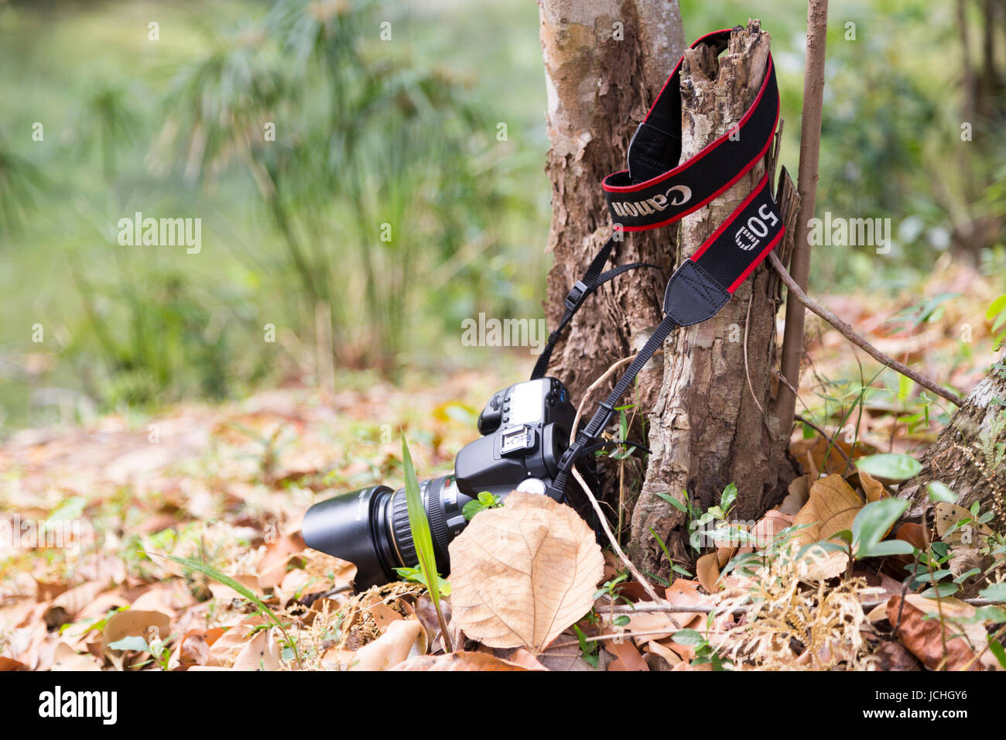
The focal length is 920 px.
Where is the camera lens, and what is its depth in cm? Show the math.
Location: (378, 531)
Opposite edges: (305, 535), (446, 525)
Size in the image = √((446 − 305)² + (535 − 525)²) = 141 px
True size ≈ 10.5 cm
Distance from the camera = focal length × true size / size in the image = 920 × 10.5 / 141 = 68.5 cm
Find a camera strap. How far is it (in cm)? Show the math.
Location: (672, 203)
Opposite edges: (559, 496), (768, 57)
Size in the image = √((768 − 559)² + (496 − 57)²) = 486 px
True size ≈ 32.8 cm
Distance from the camera = focal length × true size / size in the image = 920 × 32.8 / 486 = 62.1 cm
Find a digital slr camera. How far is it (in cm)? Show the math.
Location: (476, 471)
Opposite edges: (333, 555), (574, 410)
Size in the image = √((574 − 333)² + (555 − 410)²) = 281 px
True size ≈ 20.7 cm
Distance from the camera = focal length × true size / size in the image = 920 × 20.7 / 281 = 67.8 cm
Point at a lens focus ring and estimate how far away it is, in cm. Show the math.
Location: (438, 518)
Opposite edges: (436, 479), (445, 561)
Size in the image = √((445 − 436)² + (561 − 479)²) = 82 px
True size ≈ 6.0 cm
Distance from the camera = focal length × true size / size in the image = 920 × 6.0 / 82 = 67.3 cm
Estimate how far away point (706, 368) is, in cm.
64.1
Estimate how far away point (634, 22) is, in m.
0.696
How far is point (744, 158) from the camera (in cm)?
60.0
